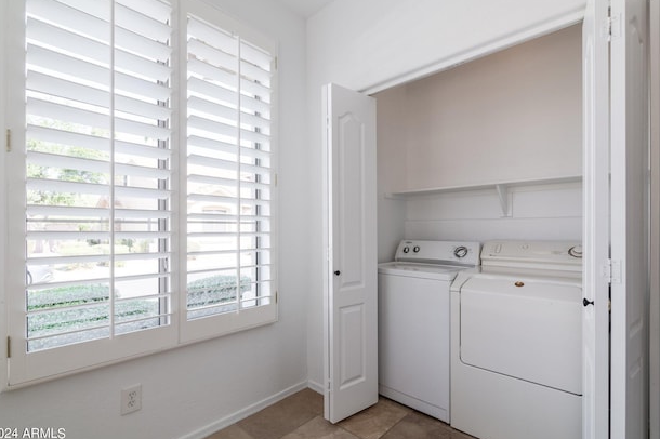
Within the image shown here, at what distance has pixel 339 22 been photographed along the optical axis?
2.34m

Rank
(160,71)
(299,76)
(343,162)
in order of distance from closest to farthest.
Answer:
(160,71)
(343,162)
(299,76)

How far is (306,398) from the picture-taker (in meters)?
2.31

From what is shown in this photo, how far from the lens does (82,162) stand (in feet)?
4.83

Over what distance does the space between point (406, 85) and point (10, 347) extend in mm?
3140

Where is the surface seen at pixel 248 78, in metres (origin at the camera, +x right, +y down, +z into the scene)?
(-0.54, -0.93, 2.15)

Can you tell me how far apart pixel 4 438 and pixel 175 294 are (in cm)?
81

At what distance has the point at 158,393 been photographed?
1714mm

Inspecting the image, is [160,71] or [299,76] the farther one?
[299,76]

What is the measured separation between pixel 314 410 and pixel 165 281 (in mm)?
1298

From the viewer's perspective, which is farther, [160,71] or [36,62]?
[160,71]

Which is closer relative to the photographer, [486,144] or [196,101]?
[196,101]

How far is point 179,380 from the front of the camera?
1796 mm

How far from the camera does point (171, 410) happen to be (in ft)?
5.78

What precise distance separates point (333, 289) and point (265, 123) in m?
1.20

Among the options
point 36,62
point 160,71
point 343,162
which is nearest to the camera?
point 36,62

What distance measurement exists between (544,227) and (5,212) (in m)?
2.91

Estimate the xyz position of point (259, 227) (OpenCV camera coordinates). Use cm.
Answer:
(-50, 6, 227)

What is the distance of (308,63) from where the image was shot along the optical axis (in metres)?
2.56

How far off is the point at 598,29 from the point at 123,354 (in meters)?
2.32

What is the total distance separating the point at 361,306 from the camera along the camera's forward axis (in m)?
2.17

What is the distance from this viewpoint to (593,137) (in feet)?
3.54

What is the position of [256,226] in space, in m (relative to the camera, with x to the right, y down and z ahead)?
(-0.51, 0.05, 2.27)
